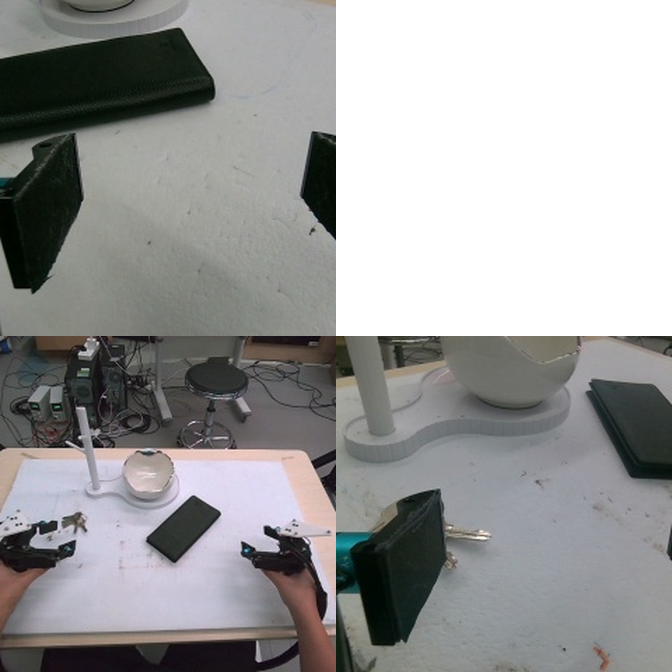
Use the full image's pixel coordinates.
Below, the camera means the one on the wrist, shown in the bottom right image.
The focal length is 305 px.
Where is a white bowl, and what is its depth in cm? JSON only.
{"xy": [514, 367], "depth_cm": 25.8}
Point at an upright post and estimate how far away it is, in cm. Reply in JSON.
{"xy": [370, 385], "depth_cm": 22.1}
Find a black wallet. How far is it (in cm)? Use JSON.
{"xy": [654, 430], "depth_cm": 30.3}
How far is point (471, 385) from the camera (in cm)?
28.5
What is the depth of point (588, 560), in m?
0.193
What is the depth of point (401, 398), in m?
0.301
